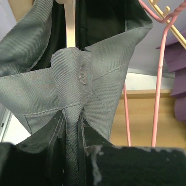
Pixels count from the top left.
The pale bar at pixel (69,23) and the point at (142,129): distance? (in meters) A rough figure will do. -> About 0.55 meters, straight-line.
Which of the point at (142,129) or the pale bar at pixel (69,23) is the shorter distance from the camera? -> The pale bar at pixel (69,23) is closest.
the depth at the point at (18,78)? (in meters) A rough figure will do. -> Looks like 0.13 meters.
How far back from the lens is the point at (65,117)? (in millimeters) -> The point at (65,117) sits about 120 millimeters away.
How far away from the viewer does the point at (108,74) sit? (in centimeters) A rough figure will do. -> Close to 17 centimeters.
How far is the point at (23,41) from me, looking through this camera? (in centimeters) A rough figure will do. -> 13 centimeters.
